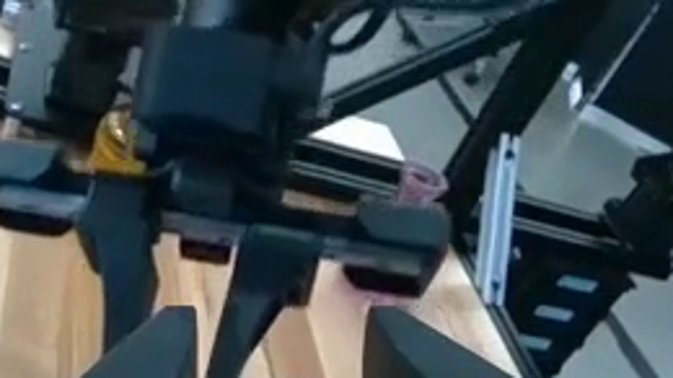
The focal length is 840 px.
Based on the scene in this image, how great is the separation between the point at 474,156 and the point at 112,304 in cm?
55.4

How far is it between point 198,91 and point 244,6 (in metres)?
0.057

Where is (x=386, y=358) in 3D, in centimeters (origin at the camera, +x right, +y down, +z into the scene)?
(0.5, 1.9, 9.5)

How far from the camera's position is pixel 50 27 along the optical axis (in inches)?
29.87

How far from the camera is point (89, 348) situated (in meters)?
0.502

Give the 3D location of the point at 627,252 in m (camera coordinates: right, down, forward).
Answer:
(0.301, 0.067, 0.931)

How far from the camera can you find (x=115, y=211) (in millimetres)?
304

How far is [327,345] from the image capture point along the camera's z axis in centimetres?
61.2

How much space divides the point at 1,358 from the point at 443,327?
364 millimetres

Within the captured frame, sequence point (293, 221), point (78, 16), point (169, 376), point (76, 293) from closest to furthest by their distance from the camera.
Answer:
point (169, 376) → point (293, 221) → point (76, 293) → point (78, 16)

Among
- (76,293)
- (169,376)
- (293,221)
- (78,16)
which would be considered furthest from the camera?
(78,16)

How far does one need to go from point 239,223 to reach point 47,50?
0.481 meters

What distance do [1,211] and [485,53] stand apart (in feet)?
1.640

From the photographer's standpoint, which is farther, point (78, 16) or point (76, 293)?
point (78, 16)

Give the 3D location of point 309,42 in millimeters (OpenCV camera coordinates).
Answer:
(-11, -56, 323)

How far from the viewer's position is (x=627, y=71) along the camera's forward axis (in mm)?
4204

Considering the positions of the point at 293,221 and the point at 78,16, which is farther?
the point at 78,16

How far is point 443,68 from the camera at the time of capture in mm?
732

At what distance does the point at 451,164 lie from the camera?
0.820 m

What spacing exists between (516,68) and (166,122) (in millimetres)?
524

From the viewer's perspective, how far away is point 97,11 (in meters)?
0.616

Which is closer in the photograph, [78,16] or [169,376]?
[169,376]

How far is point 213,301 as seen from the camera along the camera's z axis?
59.3cm
